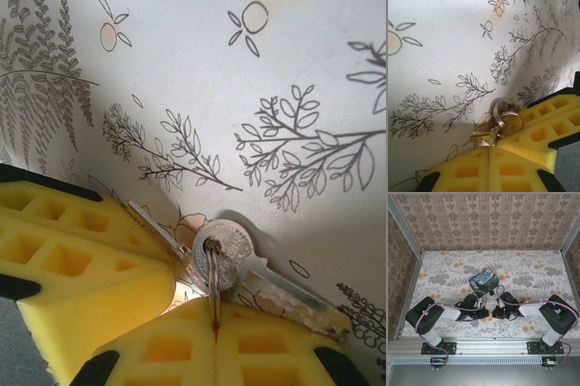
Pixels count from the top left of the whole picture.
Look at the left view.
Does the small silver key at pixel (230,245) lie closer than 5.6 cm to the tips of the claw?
yes
